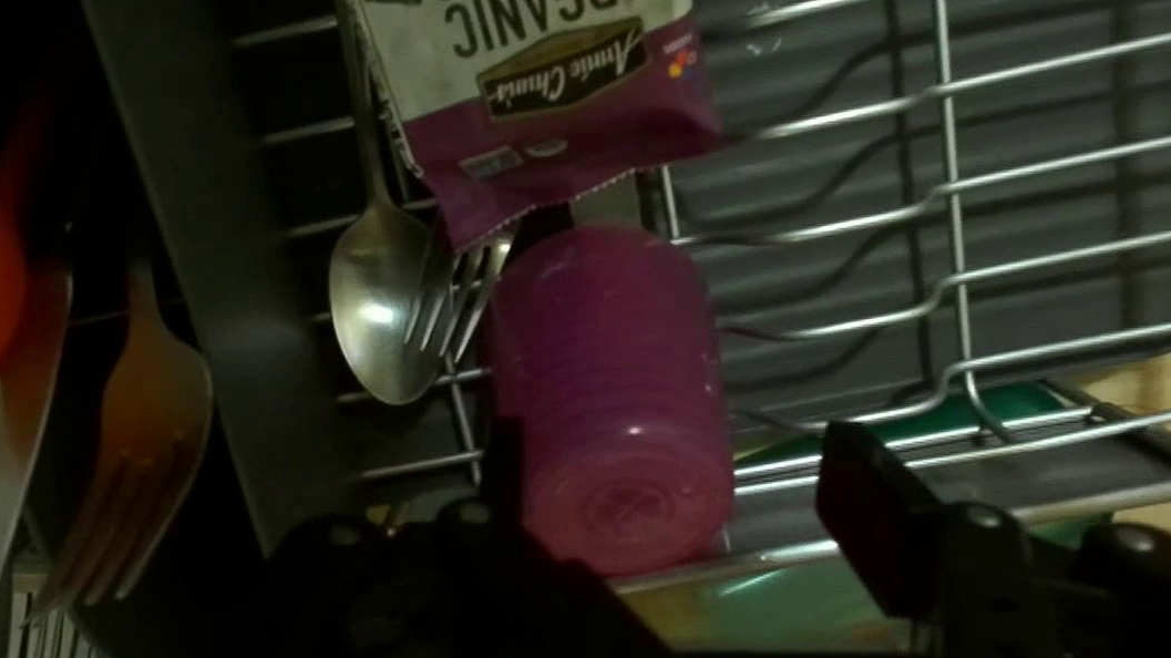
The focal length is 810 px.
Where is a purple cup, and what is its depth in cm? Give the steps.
Position in the image: (601, 335)
Edges: (582, 226), (639, 573)
Span in pixels = √((639 - 582)² + (573 - 226)²) = 352 px
Physical span ≈ 10.1 cm
Distance = focal length · physical span / span in pixels = 810 · 10.1 / 352 = 23.2 cm
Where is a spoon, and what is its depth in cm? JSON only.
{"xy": [389, 268], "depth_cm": 26.7}
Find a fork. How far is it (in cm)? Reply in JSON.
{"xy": [157, 401], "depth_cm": 17.3}
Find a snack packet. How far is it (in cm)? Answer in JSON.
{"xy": [537, 65], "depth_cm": 21.1}
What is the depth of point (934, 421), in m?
0.285
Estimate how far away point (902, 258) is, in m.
0.291
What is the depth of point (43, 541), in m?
0.186
